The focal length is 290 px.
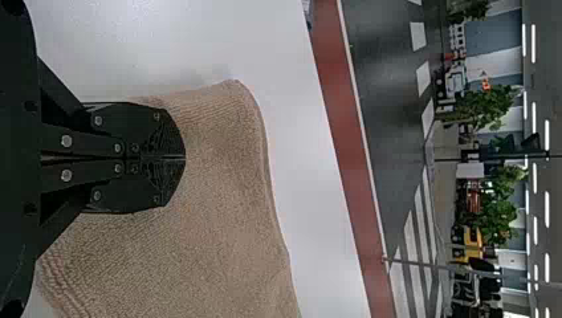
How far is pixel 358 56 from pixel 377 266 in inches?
91.23

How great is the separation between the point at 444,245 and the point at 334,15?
708.5 centimetres

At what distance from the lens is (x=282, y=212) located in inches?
13.27

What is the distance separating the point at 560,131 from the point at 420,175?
4777 mm

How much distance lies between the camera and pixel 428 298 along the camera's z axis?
579.7 centimetres

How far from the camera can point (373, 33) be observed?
358.4 centimetres

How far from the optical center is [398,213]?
4.093 metres

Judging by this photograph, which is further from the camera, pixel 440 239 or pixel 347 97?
pixel 440 239

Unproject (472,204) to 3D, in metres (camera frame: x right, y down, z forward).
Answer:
(6.729, 1.651, 10.010)

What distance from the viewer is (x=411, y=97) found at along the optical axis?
540.2cm

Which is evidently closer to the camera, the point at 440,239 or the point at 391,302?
the point at 391,302

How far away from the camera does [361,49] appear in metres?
3.161

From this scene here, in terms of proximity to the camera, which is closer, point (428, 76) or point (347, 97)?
point (347, 97)

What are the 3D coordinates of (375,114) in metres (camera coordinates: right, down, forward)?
(1.142, -0.522, 3.463)

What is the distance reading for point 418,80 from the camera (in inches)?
239.77

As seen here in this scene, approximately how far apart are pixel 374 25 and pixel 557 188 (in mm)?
7952

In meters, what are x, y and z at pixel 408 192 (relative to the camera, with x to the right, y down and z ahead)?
(2.104, 0.577, 4.716)

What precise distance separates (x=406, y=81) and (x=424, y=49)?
8.609 ft

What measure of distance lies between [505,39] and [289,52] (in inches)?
589.63

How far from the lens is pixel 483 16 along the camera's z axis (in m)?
11.416

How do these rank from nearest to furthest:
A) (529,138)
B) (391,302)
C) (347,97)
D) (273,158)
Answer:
(273,158), (347,97), (391,302), (529,138)

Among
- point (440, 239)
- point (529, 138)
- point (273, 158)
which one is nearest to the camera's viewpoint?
point (273, 158)

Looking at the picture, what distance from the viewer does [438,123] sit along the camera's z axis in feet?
25.029
